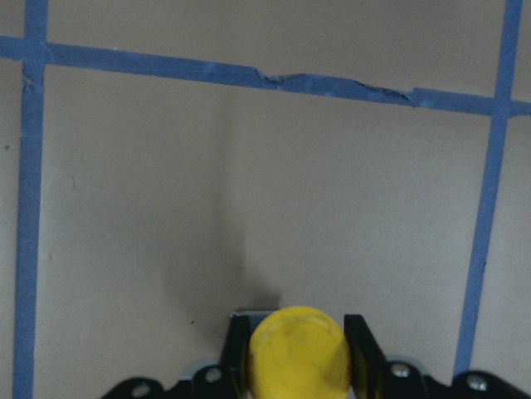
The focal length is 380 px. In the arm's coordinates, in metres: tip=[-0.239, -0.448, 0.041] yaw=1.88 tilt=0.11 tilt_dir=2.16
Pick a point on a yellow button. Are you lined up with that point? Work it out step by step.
Yellow button: pixel (299, 357)
Spot straight below the gripper: (296, 341)
Error right in the picture ≈ -0.002 m
Error up in the picture ≈ 0.004 m
Picture right, in the arm's axes = (cos(yaw), sin(yaw)) = (cos(1.88), sin(1.88)) = (-0.304, 0.953)
Picture up, in the arm's axes = (-sin(yaw), cos(yaw)) = (-0.953, -0.304)
Move = error right * picture right + error up * picture up = -0.002 * (-0.304, 0.953) + 0.004 * (-0.953, -0.304) = (-0.003, -0.003) m
Goal = tip + move = (-0.239, -0.448) + (-0.003, -0.003) = (-0.242, -0.451) m
Distance to move = sqrt((-0.003)^2 + (-0.003)^2) = 0.004 m
Lined up (within 0.02 m)? 0.004 < 0.02, so yes
